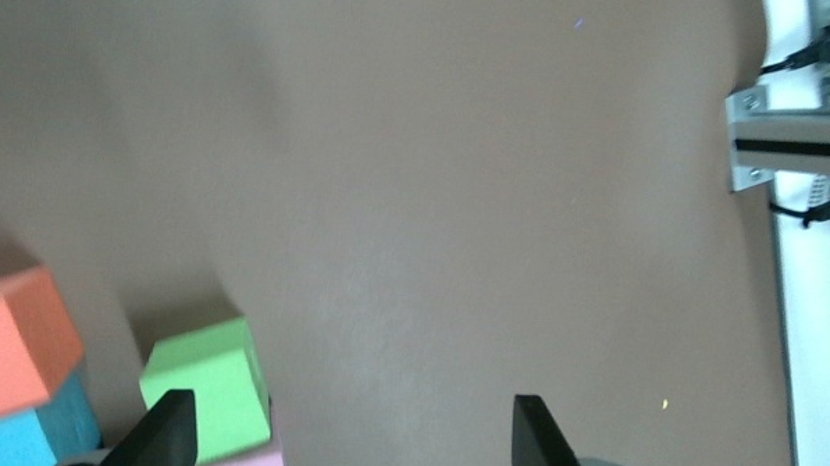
**By how much should the gripper move forward to bring its tips level with the green block seen at (213, 362)?**
~0.130 metres

**Give the depth of the orange block seen at (10, 338) relative to the camera.**
~0.271 metres

**Check whether the orange block seen at (10, 338) lies right of the TCP. True or false?**
False

**Does the green block seen at (213, 362) lie on the left-hand or right-hand side of the gripper?**
Left

